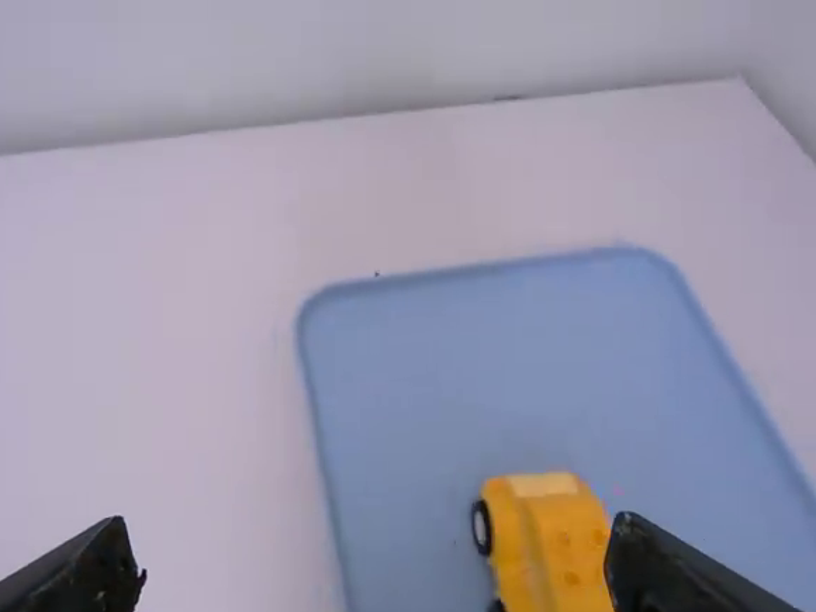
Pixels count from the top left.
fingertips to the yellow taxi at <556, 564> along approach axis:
98 millimetres.
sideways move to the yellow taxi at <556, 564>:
Right by 79 millimetres.
